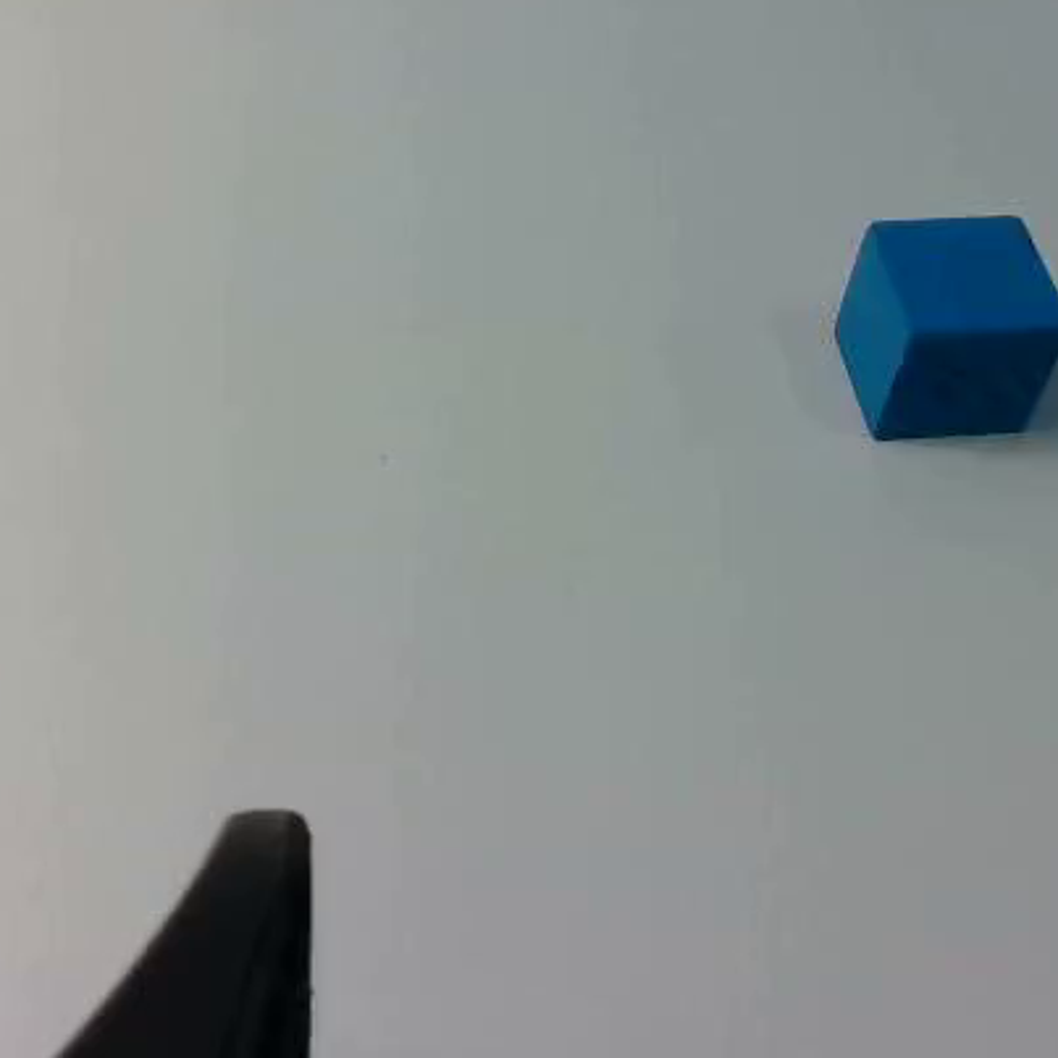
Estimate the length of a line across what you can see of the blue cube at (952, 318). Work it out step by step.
True span ≈ 6.9 cm
Opposite edges: (947, 218), (958, 433)
Span in the image = √((958 − 947)² + (433 − 218)²) = 215 px
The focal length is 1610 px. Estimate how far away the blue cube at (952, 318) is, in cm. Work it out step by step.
Distance = focal length × true span ÷ span in the image = 1610 × 6.9 ÷ 215 = 51.7 cm
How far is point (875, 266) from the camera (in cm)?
51.6
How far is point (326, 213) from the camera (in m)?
0.606
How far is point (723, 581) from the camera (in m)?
0.490
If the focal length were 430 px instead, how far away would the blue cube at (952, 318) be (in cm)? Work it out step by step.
Distance = focal length × true span ÷ span in the image = 430 × 6.9 ÷ 215 = 13.8 cm
